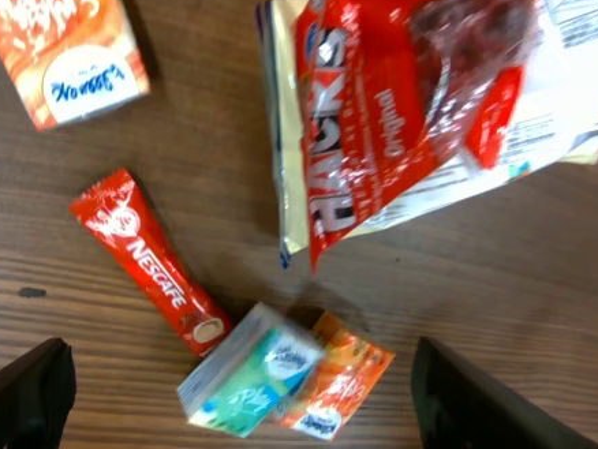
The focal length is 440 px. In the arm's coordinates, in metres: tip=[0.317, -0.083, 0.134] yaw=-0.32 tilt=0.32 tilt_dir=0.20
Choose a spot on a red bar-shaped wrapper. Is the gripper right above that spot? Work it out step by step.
Red bar-shaped wrapper: pixel (111, 210)
Spot straight below the gripper: (162, 188)
Gap right in the picture ≈ -0.027 m
Gap up in the picture ≈ -0.006 m
Picture right, in the arm's axes = (cos(yaw), sin(yaw)) = (cos(-0.32), sin(-0.32)) = (0.949, -0.315)
Picture up, in the arm's axes = (-sin(yaw), cos(yaw)) = (0.315, 0.949)
Move = gap right × picture right + gap up × picture up = -0.027 × (0.949, -0.315) + (-0.006) × (0.315, 0.949) = (-0.028, 0.003) m
Target = tip + move = (0.317, -0.083) + (-0.028, 0.003) = (0.289, -0.080) m
Distance to move = √((-0.028)² + 0.003²) = 0.028 m
Lined up (within 0.02 m)? 0.028 ≥ 0.02, so no
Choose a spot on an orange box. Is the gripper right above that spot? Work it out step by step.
Orange box: pixel (47, 3)
Spot straight below the gripper: (162, 188)
Gap right in the picture ≈ -0.043 m
Gap up in the picture ≈ 0.084 m
Picture right, in the arm's axes = (cos(yaw), sin(yaw)) = (cos(-0.32), sin(-0.32)) = (0.949, -0.315)
Picture up, in the arm's axes = (-sin(yaw), cos(yaw)) = (0.315, 0.949)
Move = gap right × picture right + gap up × picture up = -0.043 × (0.949, -0.315) + 0.084 × (0.315, 0.949) = (-0.014, 0.093) m
Target = tip + move = (0.317, -0.083) + (-0.014, 0.093) = (0.303, 0.010) m
Distance to move = √((-0.014)² + 0.093²) = 0.094 m
Lined up (within 0.02 m)? 0.094 ≥ 0.02, so no
